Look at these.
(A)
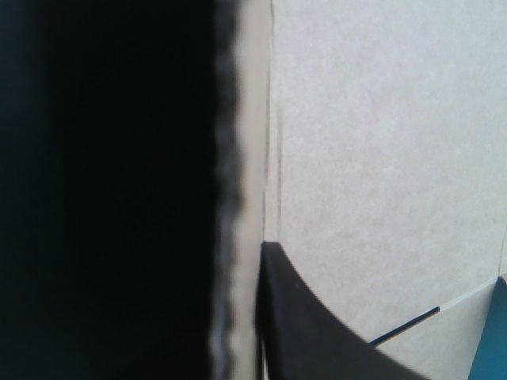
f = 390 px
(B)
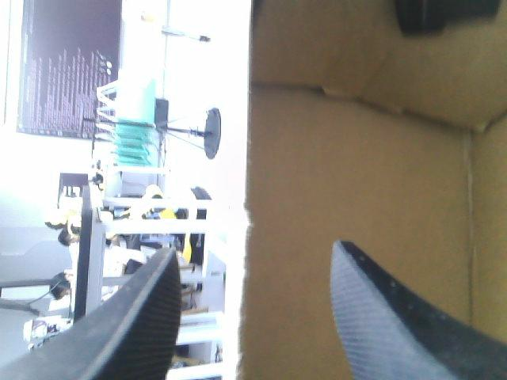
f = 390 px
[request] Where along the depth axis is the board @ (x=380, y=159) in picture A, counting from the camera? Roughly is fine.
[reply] I'd say 7 in.
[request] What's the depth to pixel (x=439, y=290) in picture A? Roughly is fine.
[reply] I'd estimate 9 in.
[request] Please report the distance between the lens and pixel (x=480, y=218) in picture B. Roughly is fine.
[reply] 11 in or so.
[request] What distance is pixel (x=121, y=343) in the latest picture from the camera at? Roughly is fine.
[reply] Estimated at 3 in.
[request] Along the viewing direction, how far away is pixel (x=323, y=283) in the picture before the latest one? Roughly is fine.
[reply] Roughly 7 in.
